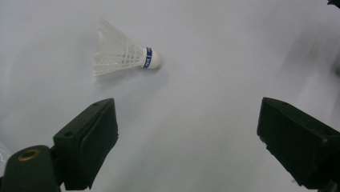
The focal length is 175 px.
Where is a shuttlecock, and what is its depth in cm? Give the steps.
Location: (124, 54)
Edges: (96, 46), (159, 55)
Size in the image = √((159 − 96)² + (55 − 46)²) = 64 px
Physical size ≈ 7.4 cm
Distance = focal length × physical size ÷ size in the image = 175 × 7.4 ÷ 64 = 20.2 cm
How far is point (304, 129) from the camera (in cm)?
6.6
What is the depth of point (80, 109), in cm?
19.8
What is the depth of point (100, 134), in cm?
7.7
